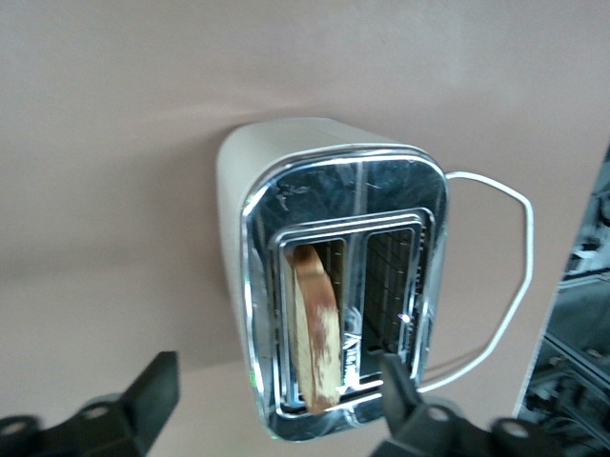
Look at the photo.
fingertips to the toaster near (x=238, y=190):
113 millimetres
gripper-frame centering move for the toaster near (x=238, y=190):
left 32 millimetres, up 76 millimetres
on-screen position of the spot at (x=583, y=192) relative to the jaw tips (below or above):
above
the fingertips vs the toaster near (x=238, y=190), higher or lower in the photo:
lower
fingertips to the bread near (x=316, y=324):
58 millimetres
